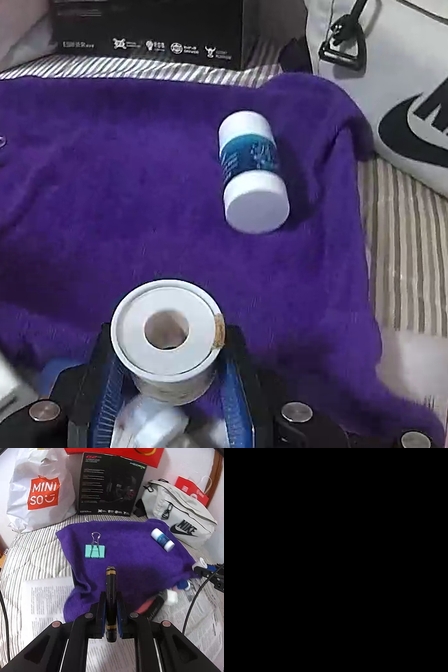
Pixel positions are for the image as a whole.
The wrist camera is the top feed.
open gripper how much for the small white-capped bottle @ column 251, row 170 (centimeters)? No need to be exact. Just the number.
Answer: 3
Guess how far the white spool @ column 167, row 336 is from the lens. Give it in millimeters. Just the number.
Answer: 107
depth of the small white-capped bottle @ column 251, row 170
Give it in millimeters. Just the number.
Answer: 212
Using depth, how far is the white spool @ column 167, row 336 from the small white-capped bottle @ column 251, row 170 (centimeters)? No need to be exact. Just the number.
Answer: 13
